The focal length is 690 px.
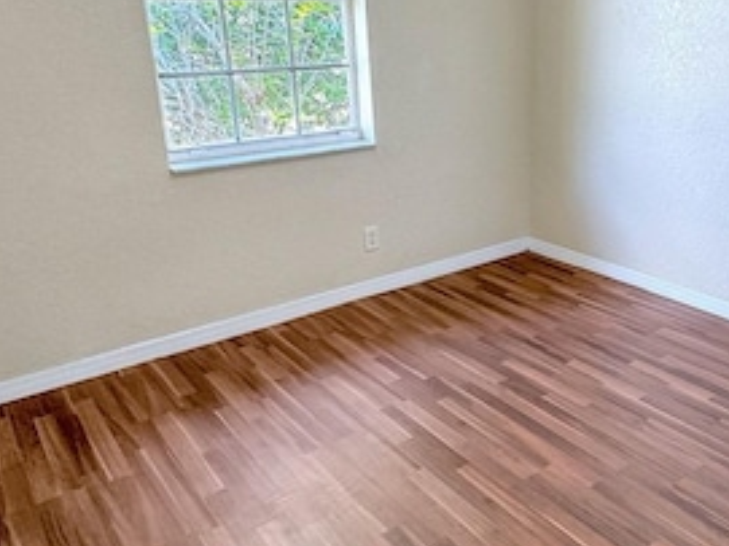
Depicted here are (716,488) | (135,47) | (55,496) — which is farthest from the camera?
(135,47)

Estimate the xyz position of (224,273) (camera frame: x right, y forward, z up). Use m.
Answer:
(-0.57, 3.24, 0.01)

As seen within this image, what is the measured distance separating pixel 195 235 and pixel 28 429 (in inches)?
36.3

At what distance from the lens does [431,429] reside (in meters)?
2.42

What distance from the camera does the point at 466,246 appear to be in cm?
389

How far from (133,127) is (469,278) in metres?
1.80

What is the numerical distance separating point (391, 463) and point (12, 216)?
5.33 feet

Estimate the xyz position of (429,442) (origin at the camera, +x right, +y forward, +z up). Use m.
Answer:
(0.24, 2.35, -0.56)

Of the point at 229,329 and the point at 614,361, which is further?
the point at 229,329

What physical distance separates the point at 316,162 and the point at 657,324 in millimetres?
1758

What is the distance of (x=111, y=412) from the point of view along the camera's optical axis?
2.77 meters

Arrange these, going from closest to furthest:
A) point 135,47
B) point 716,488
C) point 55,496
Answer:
point 716,488
point 55,496
point 135,47

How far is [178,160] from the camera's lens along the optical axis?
10.2 ft

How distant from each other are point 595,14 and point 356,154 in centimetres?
141

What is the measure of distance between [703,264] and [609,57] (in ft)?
3.77

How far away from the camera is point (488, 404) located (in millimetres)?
2528

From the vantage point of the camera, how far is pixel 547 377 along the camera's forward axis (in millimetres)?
2669

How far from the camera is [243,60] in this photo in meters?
3.13

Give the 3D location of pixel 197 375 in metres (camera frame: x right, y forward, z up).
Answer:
(-0.62, 2.99, -0.40)

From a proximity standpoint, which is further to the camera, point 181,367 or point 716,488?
point 181,367

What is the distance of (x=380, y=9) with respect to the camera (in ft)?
10.6

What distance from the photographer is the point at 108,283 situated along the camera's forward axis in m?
3.02

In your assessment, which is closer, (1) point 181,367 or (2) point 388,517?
(2) point 388,517
